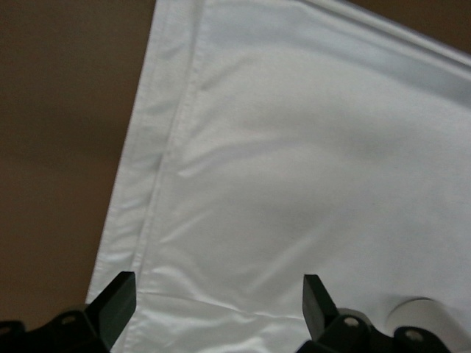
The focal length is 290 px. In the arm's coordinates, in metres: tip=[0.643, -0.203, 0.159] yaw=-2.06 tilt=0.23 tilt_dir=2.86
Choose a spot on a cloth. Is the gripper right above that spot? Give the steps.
Cloth: at (298, 143)
Spot straight below the gripper: (221, 191)
Error right in the image ≈ 0.085 m
Error up in the image ≈ 0.052 m
Image right, in the arm's axes = (cos(yaw), sin(yaw)) = (cos(-2.06), sin(-2.06)) = (-0.470, -0.883)
Image up, in the arm's axes = (-sin(yaw), cos(yaw)) = (0.883, -0.470)
Move = error right · image right + error up · image up = 0.085 · (-0.470, -0.883) + 0.052 · (0.883, -0.470) = (0.006, -0.099) m
Goal = tip + move = (0.643, -0.203) + (0.006, -0.099) = (0.649, -0.302) m
Length of the move = √(0.006² + (-0.099)²) = 0.099 m
Lined up (within 0.02 m)? 0.099 ≥ 0.02, so no
